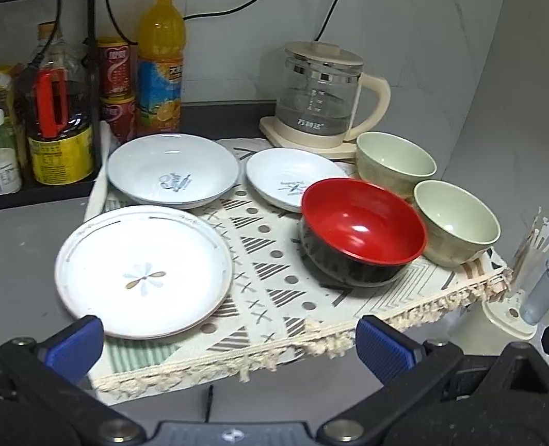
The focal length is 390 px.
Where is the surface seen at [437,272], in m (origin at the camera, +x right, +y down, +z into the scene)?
(0.238, 0.070, 0.519)

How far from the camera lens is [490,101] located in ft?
3.401

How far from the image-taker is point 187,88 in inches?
27.56

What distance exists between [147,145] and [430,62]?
2.550 feet

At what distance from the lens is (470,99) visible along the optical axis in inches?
42.76

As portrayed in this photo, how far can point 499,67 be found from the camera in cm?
97.4

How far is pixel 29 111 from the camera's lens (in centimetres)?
43.5

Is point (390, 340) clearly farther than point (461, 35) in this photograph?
No

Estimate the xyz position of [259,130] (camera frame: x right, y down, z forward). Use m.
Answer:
(-0.029, -0.187, 0.759)

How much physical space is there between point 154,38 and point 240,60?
0.700ft

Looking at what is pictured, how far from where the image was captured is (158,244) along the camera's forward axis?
1.478 ft

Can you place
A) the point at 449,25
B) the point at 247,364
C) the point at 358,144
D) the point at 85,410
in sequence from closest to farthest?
1. the point at 85,410
2. the point at 247,364
3. the point at 358,144
4. the point at 449,25

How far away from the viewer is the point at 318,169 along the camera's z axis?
64.1 cm

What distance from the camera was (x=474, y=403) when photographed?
0.211 ft

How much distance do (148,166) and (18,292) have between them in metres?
0.287

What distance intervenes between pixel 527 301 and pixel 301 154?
0.704 metres

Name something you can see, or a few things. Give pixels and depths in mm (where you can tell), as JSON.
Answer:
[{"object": "red-and-black bowl", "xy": [362, 230], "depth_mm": 519}, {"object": "glass kettle", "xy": [320, 94]}, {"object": "patterned fringed mat", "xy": [277, 295], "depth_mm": 433}, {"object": "orange juice bottle", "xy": [161, 58], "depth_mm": 557}]
